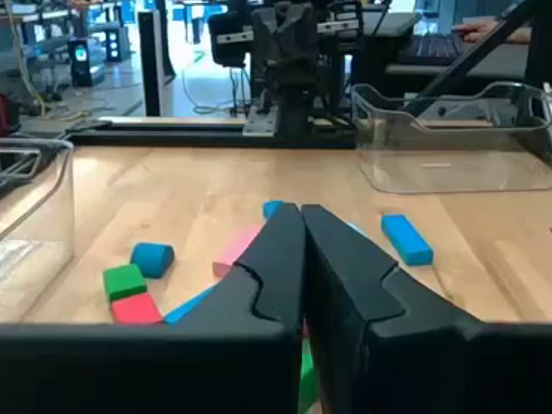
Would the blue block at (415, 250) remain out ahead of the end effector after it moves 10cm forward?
Yes.
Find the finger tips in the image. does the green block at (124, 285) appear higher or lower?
The green block at (124, 285) is lower in the image.
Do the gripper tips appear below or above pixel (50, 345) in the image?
The gripper tips appear above pixel (50, 345) in the image.
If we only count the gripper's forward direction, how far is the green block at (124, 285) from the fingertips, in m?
The green block at (124, 285): 0.227m.
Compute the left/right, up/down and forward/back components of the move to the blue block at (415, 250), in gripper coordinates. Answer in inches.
Move 5.4in to the right, 7.1in down and 11.3in forward.
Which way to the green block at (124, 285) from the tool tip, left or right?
Looks like left.
